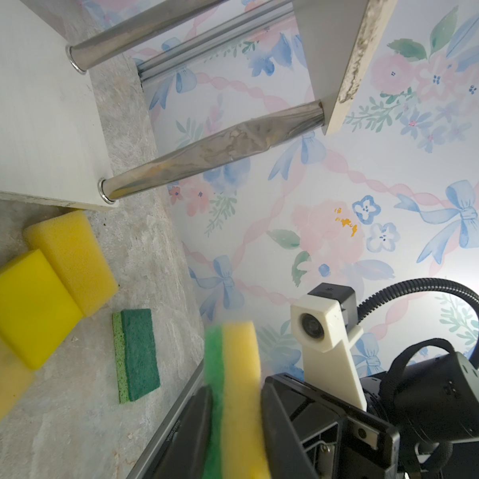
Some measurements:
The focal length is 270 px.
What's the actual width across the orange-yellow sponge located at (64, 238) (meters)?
Approximately 0.06 m.
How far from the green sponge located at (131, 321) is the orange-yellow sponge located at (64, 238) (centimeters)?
Looks like 15 cm.
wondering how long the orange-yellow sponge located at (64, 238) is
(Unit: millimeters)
Around 113 mm, longest side.
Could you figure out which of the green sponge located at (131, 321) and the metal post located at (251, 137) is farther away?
Farther: the green sponge
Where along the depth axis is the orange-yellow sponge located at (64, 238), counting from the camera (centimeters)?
Close to 31 cm.
